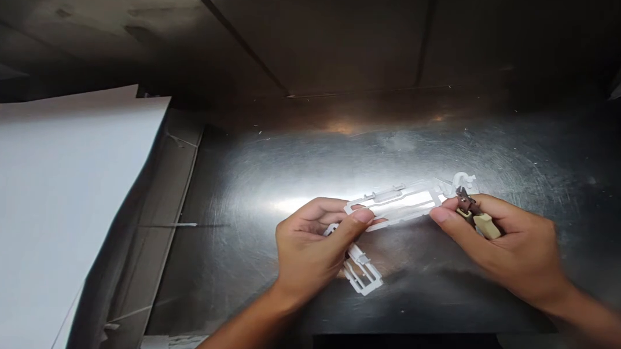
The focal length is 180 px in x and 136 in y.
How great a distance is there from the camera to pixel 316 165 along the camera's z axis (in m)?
0.348

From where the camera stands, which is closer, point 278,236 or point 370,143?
point 278,236

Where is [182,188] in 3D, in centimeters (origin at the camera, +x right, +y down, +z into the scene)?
(-21.4, 3.6, 42.9)

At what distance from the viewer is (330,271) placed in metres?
0.165

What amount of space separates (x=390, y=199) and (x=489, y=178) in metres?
0.221

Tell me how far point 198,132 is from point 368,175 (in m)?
0.369

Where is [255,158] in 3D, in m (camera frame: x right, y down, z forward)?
(-0.094, -0.038, 0.404)

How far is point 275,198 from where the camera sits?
0.356 m

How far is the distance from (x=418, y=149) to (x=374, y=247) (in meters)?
0.229

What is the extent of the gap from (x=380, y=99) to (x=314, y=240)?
34.5 cm

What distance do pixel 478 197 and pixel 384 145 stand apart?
0.213 meters

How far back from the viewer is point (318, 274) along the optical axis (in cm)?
16.5

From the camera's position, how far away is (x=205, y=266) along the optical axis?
367 millimetres

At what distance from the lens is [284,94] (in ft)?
1.403

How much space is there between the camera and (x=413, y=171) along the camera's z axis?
27.5 cm

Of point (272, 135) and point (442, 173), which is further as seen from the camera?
point (272, 135)

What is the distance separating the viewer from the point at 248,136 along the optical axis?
43.0cm

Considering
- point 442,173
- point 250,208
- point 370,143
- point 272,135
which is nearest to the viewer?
point 442,173

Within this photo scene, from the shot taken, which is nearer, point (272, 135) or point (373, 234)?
point (373, 234)

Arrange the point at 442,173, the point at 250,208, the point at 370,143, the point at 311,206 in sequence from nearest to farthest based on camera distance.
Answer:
1. the point at 311,206
2. the point at 442,173
3. the point at 370,143
4. the point at 250,208

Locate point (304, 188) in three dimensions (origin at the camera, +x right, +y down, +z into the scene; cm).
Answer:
(-0.8, 3.1, 34.1)

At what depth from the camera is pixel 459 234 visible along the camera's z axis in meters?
0.122

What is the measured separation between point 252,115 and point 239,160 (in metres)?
0.128
